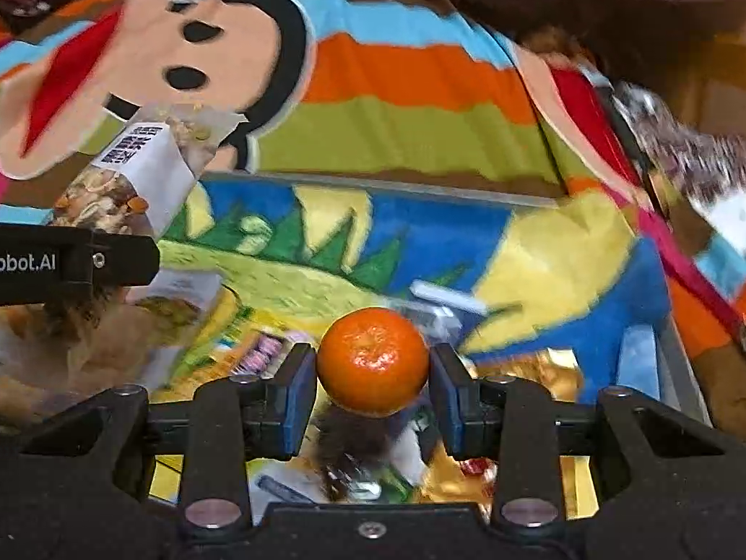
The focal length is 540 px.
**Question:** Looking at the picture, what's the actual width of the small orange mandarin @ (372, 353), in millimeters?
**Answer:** It's about 29 millimeters across.

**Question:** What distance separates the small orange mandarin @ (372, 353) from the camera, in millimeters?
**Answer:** 135 millimeters.

